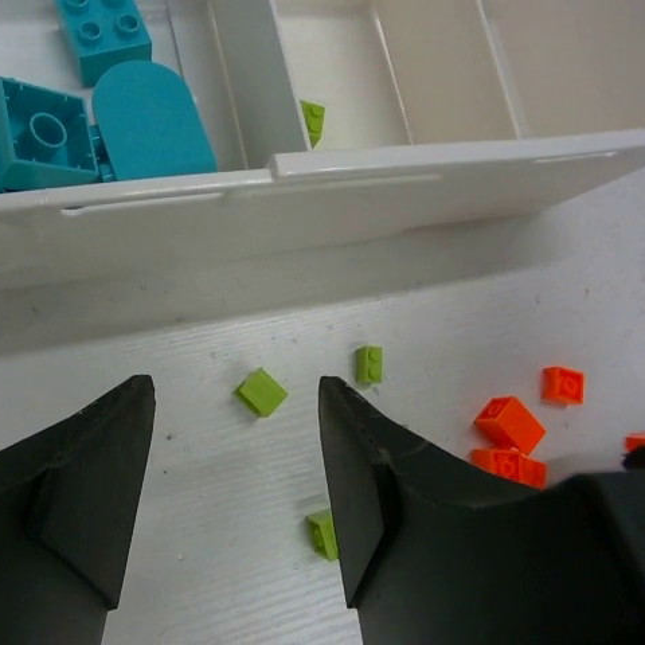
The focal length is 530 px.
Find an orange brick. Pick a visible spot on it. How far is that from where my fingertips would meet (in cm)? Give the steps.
Where the fingertips would meet: at (243, 387), depth ≈ 14.9 cm
Orange brick: at (504, 422), depth ≈ 23.1 cm
Ahead = object depth − fingertip depth = 23.1 − 14.9 = 8.2 cm
Right of the fingertips ≈ 11.2 cm
Down from the fingertips ≈ 2.5 cm
Distance = √(ahead² + right² + down²) = √(8.2² + 11.2² + 2.5²) = 14.1 cm
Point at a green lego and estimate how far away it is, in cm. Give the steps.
Location: (262, 395)
Opposite edges: (245, 379), (277, 408)
Size in the image = √((277 − 245)² + (408 − 379)²) = 43 px
Actual size ≈ 1.7 cm
Depth = focal length × actual size ÷ size in the image = 530 × 1.7 ÷ 43 = 21.0 cm
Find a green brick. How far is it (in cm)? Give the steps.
Location: (370, 356)
Opposite edges: (369, 346), (369, 383)
Size in the image = 383 − 346 = 37 px
Actual size ≈ 1.6 cm
Depth = focal length × actual size ÷ size in the image = 530 × 1.6 ÷ 37 = 22.9 cm
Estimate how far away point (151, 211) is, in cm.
14.9
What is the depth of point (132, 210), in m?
0.14
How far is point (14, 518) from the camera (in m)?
0.07
